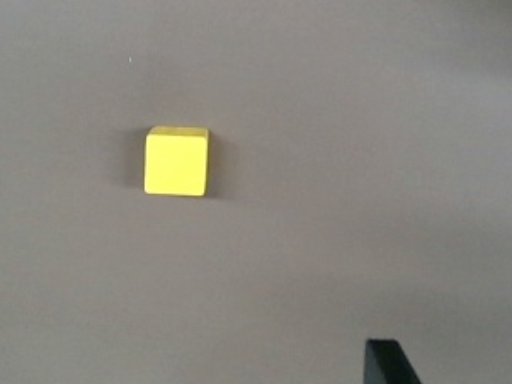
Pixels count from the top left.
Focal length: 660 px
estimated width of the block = 5.4 cm
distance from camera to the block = 53.8 cm
